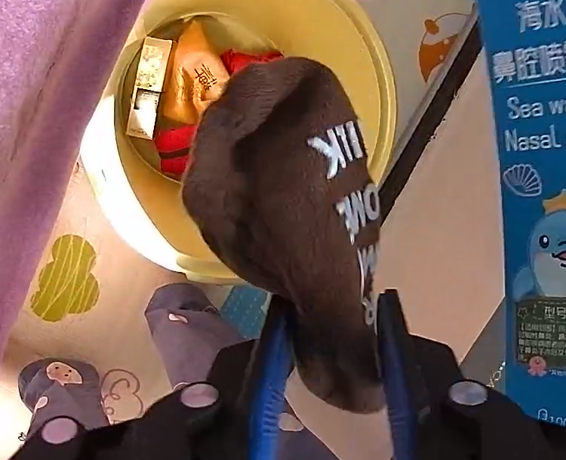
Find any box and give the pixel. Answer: (558, 140)
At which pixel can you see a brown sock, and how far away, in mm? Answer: (271, 173), 97 mm
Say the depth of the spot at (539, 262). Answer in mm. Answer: 122 mm.
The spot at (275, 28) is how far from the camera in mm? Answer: 528 mm.
